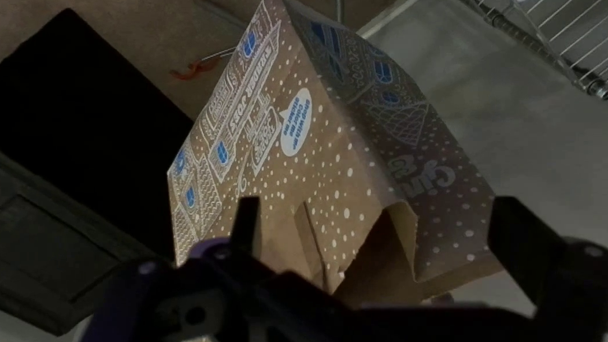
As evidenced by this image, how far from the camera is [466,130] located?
926mm

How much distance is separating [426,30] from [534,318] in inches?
52.67

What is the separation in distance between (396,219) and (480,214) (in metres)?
0.08

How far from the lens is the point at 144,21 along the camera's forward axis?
4.824 feet

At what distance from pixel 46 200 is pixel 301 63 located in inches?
37.72

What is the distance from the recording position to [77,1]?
4.660ft

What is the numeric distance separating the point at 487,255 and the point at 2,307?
55.72 inches

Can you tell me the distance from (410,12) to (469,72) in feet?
1.60

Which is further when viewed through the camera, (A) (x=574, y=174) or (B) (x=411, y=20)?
(B) (x=411, y=20)

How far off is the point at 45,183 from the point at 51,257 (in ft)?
0.91

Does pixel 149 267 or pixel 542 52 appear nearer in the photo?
pixel 149 267

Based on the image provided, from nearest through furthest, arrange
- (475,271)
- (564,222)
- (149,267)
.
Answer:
(149,267)
(475,271)
(564,222)

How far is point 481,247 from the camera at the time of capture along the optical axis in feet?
0.87

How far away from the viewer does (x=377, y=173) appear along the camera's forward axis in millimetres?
232

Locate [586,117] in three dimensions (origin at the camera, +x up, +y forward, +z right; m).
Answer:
(0.095, 0.762, 0.503)

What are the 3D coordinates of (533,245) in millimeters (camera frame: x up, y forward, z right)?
(-23, 133, 72)

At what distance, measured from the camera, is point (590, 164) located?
0.70 meters

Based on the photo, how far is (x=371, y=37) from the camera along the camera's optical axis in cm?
150.8

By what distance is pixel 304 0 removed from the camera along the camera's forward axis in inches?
58.15

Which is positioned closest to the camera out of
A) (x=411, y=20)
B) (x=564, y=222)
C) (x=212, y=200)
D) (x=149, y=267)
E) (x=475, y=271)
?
(x=149, y=267)

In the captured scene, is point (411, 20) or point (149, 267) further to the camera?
point (411, 20)

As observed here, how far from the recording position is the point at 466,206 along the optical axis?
11.66 inches

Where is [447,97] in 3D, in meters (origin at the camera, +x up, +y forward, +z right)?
(0.179, 1.034, 0.348)
